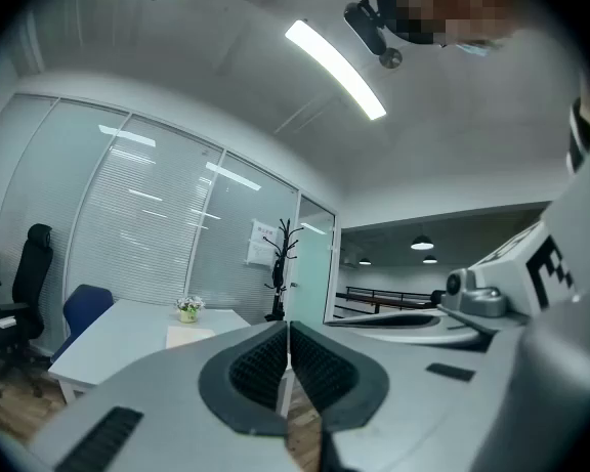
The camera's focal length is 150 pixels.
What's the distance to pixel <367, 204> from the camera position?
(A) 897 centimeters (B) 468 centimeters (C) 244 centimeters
C
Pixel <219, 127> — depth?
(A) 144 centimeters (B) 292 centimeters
A
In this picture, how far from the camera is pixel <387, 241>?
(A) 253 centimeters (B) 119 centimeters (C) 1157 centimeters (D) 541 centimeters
D
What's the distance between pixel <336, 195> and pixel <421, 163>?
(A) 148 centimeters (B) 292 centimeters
A
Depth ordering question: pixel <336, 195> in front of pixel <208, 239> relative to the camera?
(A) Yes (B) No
B
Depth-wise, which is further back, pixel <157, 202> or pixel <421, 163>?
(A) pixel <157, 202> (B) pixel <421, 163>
B
